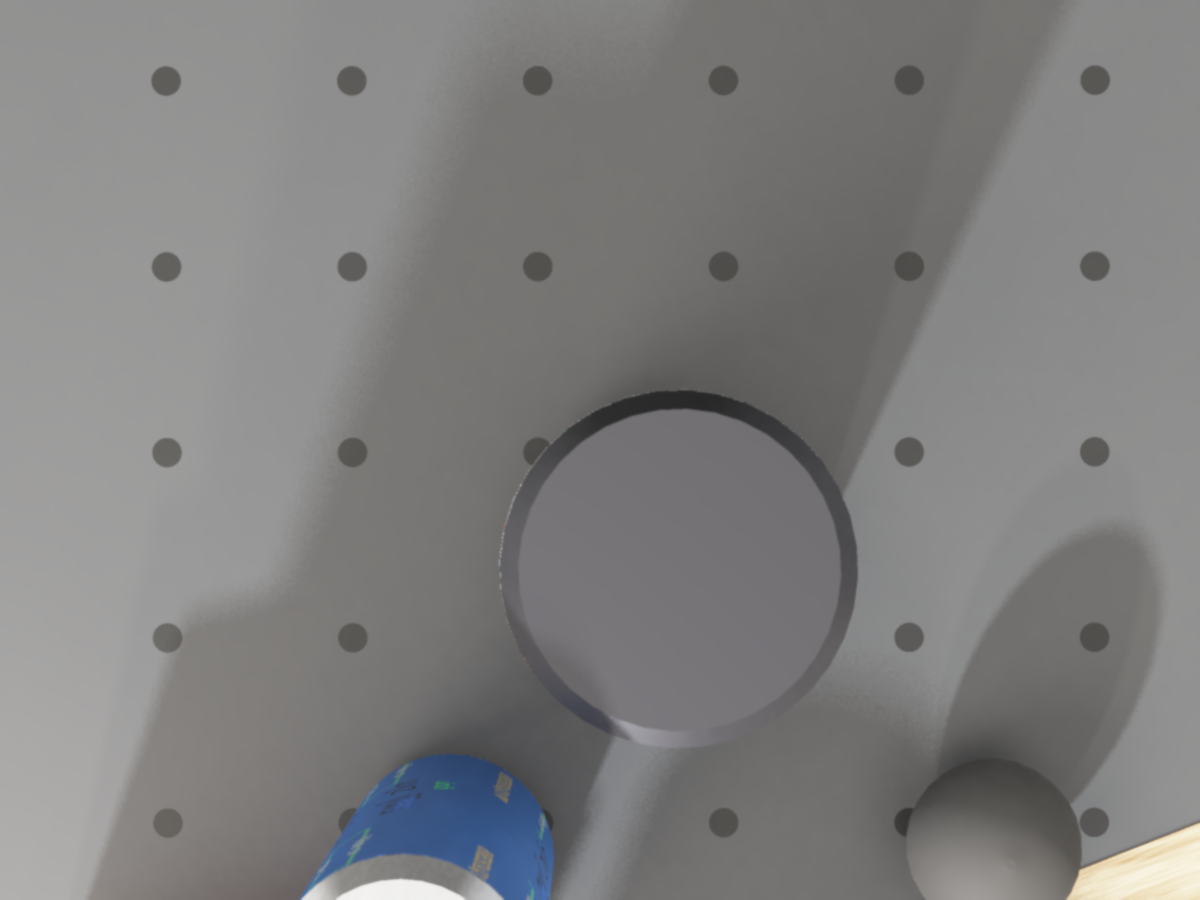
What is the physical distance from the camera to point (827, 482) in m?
0.42

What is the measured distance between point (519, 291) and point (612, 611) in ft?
0.44

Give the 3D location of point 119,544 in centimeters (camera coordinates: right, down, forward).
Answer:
(-12.4, 2.4, 52.9)

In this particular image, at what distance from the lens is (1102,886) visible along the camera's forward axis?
1.736 ft

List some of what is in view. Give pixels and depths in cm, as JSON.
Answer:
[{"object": "ball", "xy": [993, 835], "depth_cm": 48.7}]

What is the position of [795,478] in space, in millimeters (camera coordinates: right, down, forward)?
(40, 6, 419)

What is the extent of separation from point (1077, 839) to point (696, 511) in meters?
0.15

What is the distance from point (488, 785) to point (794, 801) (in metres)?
0.09

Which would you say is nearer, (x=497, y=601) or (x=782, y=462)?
(x=782, y=462)

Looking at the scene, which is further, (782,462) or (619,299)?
(619,299)

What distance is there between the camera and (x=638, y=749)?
20.85 inches

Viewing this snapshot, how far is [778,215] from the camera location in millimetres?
528

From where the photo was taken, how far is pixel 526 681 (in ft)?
1.74

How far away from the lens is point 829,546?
1.375ft

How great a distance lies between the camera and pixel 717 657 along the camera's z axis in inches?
16.50

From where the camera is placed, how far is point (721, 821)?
1.738ft

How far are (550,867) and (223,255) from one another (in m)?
0.18
